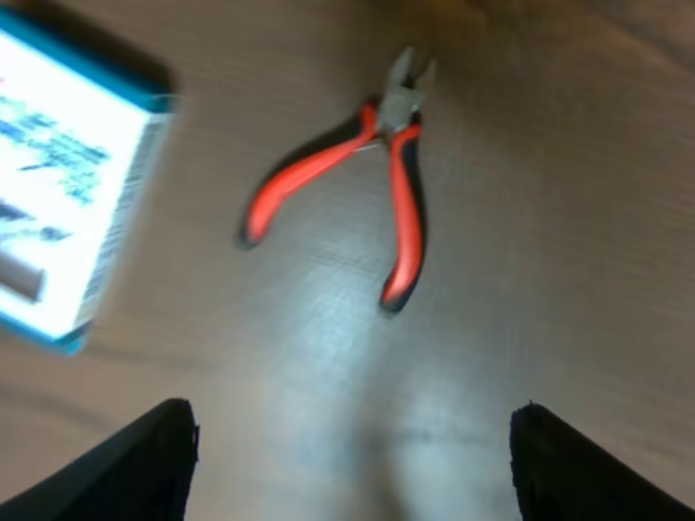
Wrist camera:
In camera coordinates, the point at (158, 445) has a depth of 80 millimeters.
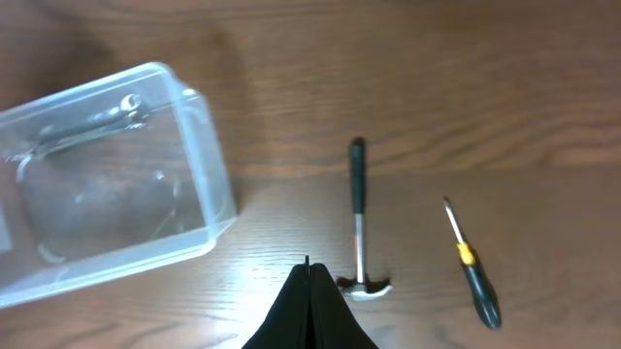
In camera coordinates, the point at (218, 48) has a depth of 382 millimeters.
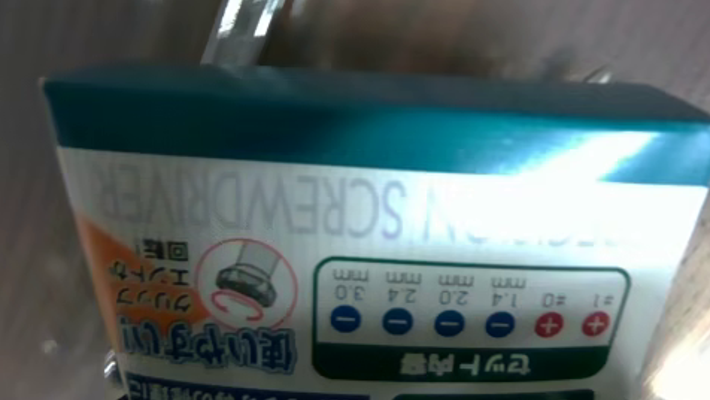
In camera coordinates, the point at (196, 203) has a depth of 54 millimeters.
